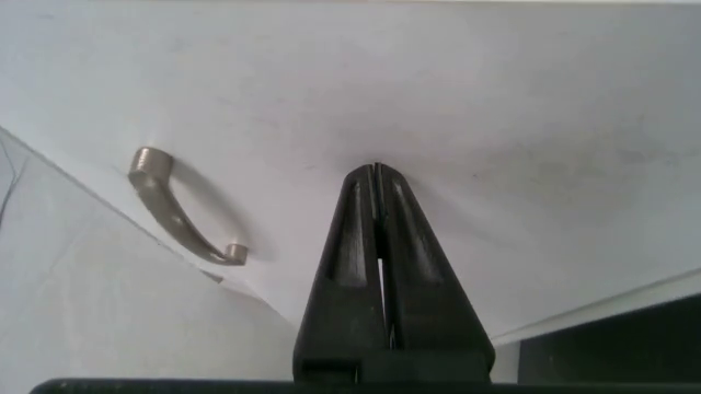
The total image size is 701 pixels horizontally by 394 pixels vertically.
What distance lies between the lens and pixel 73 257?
96.1cm

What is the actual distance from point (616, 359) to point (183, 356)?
85.3 centimetres

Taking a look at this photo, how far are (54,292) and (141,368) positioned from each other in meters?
0.323

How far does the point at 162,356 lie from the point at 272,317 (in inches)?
10.66

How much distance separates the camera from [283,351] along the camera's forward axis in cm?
84.9

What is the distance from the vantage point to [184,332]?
2.870 ft

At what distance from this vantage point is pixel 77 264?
95.4 centimetres

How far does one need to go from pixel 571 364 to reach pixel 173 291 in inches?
34.36

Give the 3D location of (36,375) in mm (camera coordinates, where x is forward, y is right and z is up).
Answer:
(839, -727, -422)

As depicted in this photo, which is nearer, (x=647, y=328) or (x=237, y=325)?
(x=647, y=328)

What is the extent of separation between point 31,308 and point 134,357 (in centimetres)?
31.5

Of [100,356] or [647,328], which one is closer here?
[647,328]

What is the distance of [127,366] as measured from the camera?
848 millimetres

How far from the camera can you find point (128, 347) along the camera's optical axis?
0.865m

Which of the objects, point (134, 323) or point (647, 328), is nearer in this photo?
point (647, 328)

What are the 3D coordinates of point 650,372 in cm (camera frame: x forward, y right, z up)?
(41.1, 34.7, -20.4)

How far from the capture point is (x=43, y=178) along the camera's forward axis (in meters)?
1.068

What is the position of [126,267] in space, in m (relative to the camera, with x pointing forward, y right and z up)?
(0.946, -0.584, -0.190)

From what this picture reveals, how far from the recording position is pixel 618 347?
1.552 ft

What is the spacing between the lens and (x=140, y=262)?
3.116 feet

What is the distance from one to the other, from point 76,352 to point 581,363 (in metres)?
1.068
